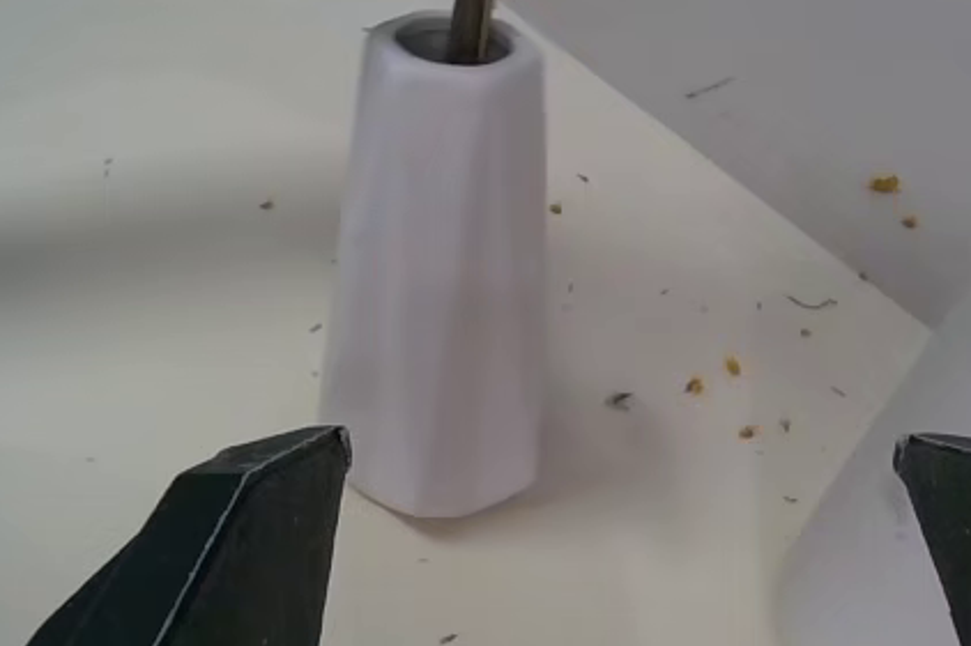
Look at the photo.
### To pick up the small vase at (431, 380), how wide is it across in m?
0.057 meters

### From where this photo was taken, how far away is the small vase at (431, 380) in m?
0.263 meters

